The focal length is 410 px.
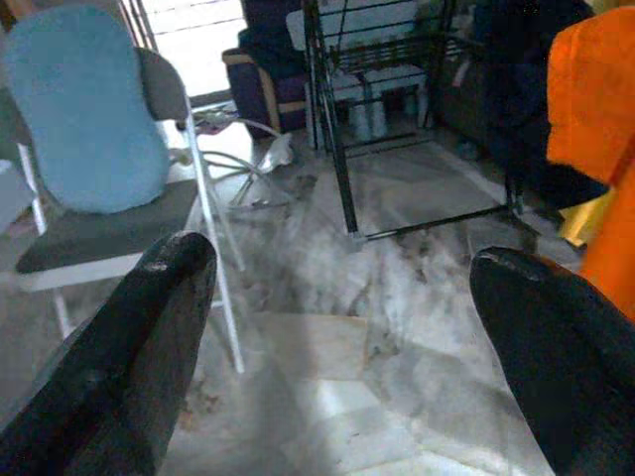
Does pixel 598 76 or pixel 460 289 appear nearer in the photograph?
pixel 598 76

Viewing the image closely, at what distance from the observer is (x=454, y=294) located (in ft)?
3.633

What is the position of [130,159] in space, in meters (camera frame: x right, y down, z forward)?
(-0.426, -0.174, 0.892)

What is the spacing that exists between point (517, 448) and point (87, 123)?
1121 mm

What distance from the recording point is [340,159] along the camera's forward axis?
1.232 meters

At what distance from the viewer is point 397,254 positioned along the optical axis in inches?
50.25

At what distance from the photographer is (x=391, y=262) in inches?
49.27

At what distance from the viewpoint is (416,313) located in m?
1.073

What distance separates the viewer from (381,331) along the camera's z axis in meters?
1.039

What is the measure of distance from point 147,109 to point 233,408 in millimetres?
723

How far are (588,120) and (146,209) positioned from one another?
2.788ft

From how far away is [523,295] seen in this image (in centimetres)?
8.1

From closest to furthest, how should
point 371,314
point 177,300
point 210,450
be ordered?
point 177,300
point 210,450
point 371,314

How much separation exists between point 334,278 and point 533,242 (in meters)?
0.625

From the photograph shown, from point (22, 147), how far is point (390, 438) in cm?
105.2

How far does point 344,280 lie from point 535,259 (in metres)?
1.144

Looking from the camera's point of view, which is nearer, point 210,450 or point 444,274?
point 210,450

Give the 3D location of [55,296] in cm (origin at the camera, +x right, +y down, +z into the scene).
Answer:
(-62.4, 13.9, 93.4)

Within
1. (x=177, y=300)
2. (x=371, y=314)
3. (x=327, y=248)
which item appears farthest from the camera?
(x=327, y=248)

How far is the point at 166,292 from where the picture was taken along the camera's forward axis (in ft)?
0.235

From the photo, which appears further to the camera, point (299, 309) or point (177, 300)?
point (299, 309)

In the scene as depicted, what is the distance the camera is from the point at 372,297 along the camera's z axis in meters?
1.142

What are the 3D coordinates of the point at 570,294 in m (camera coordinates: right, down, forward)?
(0.045, 0.010, 0.072)
